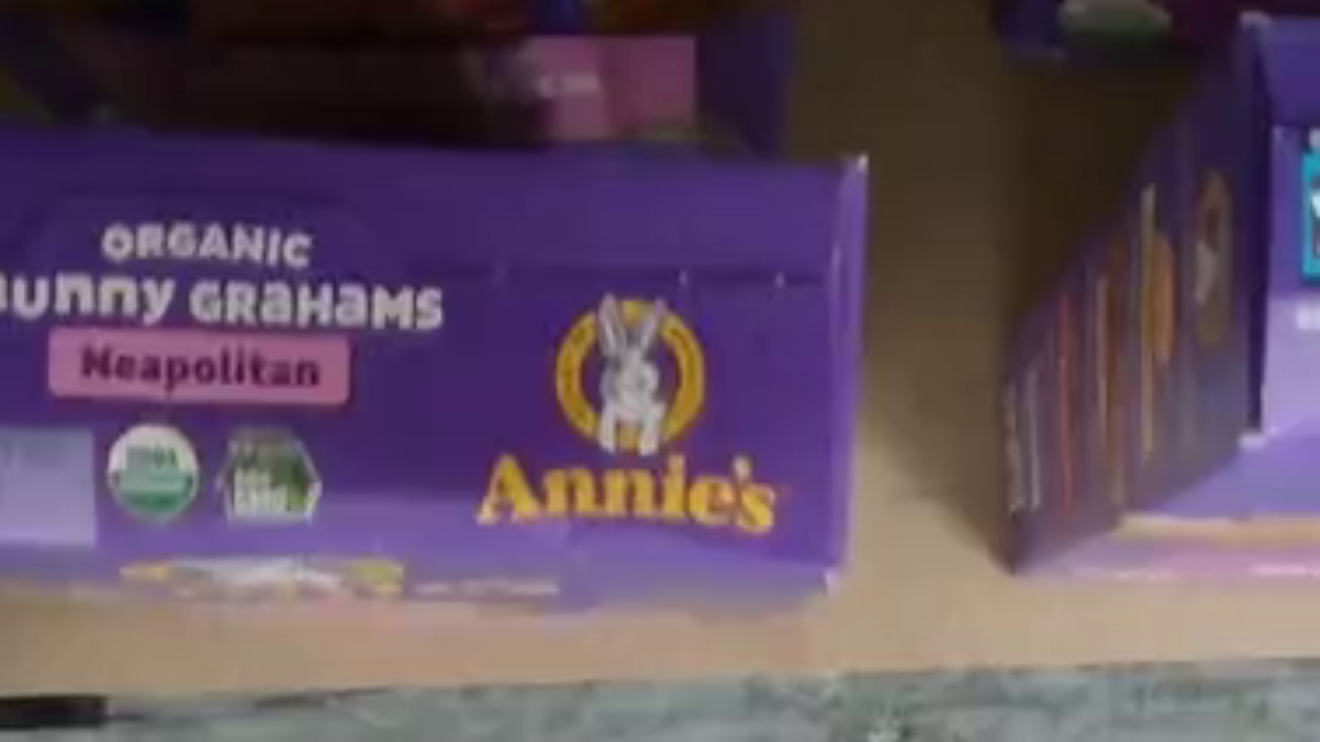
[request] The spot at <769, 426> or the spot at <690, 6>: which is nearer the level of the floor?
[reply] the spot at <690, 6>
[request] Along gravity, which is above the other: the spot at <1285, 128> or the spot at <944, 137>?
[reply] the spot at <1285, 128>
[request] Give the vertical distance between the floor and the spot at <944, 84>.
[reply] roughly 72 millimeters
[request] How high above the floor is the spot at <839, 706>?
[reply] roughly 0 millimeters
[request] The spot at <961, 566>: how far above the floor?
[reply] roughly 70 millimeters
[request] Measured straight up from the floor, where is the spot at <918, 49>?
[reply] roughly 72 millimeters
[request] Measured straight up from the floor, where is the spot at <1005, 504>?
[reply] roughly 71 millimeters
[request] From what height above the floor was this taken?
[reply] roughly 491 millimeters
